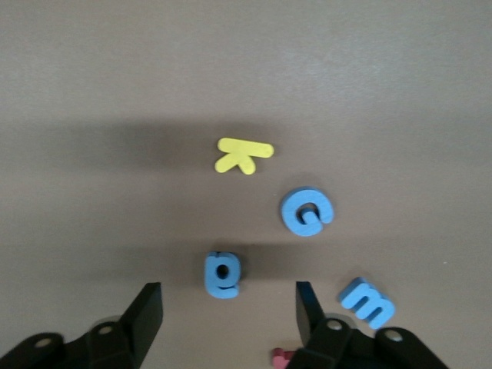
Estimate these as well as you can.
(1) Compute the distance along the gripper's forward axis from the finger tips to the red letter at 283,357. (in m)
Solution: 0.052m more.
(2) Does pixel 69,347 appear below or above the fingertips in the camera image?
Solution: In the camera image, pixel 69,347 is below the fingertips.
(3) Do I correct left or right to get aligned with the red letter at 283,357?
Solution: The answer is right.
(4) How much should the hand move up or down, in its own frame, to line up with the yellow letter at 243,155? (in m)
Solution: Shift 0.075m up.
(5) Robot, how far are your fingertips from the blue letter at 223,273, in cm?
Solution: I estimate 4.8cm.
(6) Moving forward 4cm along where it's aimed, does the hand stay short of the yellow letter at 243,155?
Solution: No
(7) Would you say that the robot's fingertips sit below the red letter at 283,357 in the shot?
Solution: No.
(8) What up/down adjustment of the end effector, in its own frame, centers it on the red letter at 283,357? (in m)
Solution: Go 0.078m down.
